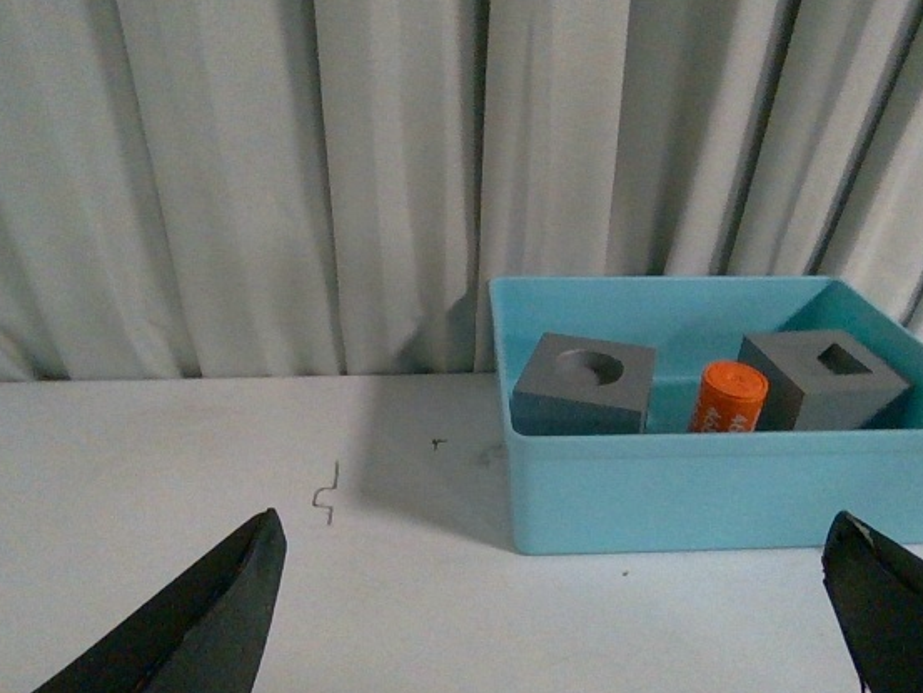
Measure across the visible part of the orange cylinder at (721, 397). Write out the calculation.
Real span ≈ 4.0 cm
Endpoints: (699, 392), (759, 407)
Span in pixels = √((759 − 699)² + (407 − 392)²) = 62 px
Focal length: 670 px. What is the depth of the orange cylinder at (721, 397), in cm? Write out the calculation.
Depth = focal length × real span ÷ span in pixels = 670 × 4.0 ÷ 62 = 43.2 cm
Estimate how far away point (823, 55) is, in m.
0.50
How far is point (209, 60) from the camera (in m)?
0.47
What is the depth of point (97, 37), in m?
0.46
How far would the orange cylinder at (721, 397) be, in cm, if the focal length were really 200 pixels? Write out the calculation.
Depth = focal length × real span ÷ span in pixels = 200 × 4.0 ÷ 62 = 12.9 cm
